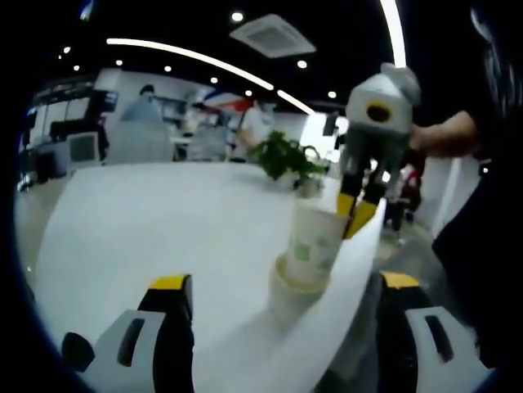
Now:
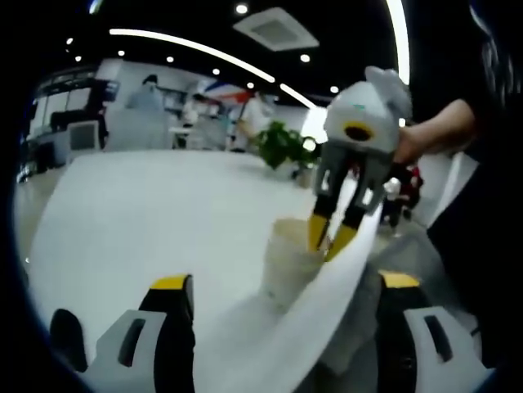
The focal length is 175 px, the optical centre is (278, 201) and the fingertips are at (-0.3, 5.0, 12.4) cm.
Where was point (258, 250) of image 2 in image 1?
[262, 265]
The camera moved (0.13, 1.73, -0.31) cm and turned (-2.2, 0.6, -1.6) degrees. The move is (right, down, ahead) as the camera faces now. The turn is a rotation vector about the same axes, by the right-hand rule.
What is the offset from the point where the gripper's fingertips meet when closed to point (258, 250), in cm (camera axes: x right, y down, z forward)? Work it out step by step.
In image 1: (262, 265)
Lens distortion: small
With the camera's turn undone = (262, 265) rotated by (2.2, -0.6, 1.6) degrees = (259, 257)
Parallax in y = 257 - 250 = 7 px, too small to triangulate
Depth by eye ≈ 34.0 cm
Right of the camera ≈ -4.1 cm
Down from the camera ≈ 9.8 cm
From the fingertips = (right, down, depth) - fingertips = (-4.1, 9.8, 34.0) - (-0.3, 5.0, 12.4) = (-3.8, 4.8, 21.6) cm
Between the fingers? no
